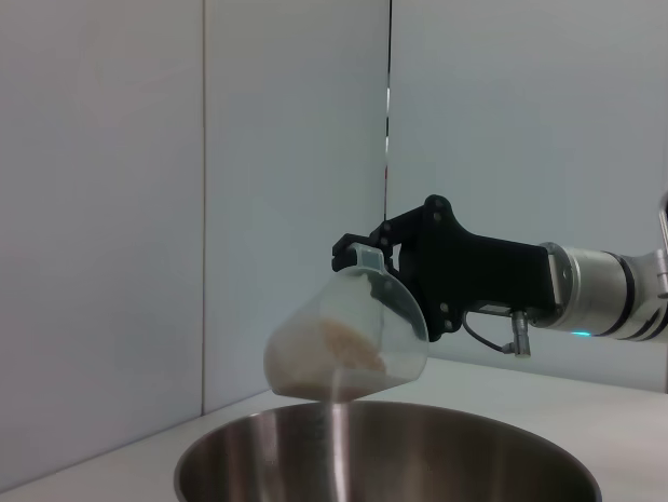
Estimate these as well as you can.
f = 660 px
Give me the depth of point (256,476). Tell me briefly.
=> It's roughly 41.4 centimetres from the lens.
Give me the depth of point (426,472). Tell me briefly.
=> It's roughly 44.5 centimetres from the lens.
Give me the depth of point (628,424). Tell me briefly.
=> It's roughly 69.3 centimetres from the lens.
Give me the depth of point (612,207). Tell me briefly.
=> It's roughly 83.9 centimetres from the lens.
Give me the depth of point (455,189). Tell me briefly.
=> It's roughly 95.3 centimetres from the lens.
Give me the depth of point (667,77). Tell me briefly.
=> It's roughly 79.8 centimetres from the lens.
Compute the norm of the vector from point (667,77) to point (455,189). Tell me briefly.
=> About 29.6 centimetres.
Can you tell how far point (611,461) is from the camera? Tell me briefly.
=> Looks like 59.4 centimetres.
